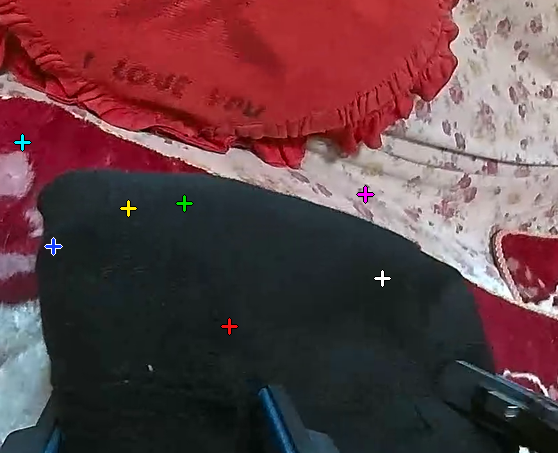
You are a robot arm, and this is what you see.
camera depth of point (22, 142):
18.0 cm
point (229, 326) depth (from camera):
11.7 cm
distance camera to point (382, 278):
17.4 cm
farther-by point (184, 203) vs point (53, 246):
2.1 cm
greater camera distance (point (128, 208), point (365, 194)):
Point (365, 194)
